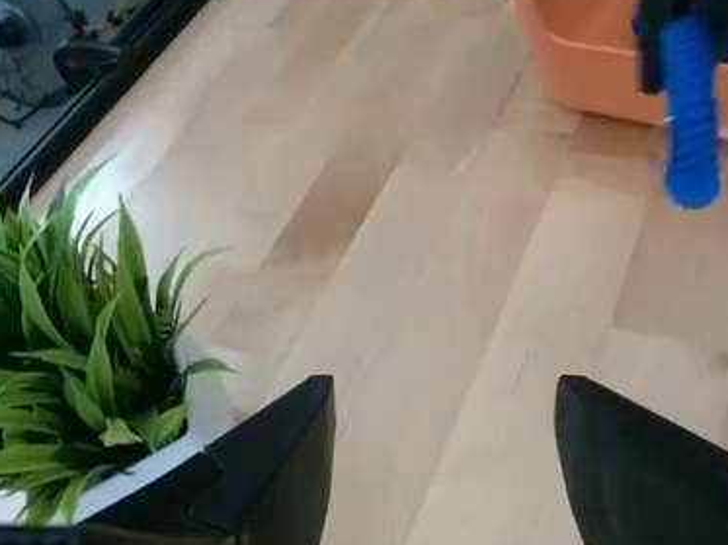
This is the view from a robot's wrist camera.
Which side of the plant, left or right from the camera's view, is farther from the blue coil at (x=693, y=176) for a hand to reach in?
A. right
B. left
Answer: B
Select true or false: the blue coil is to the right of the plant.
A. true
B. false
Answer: A
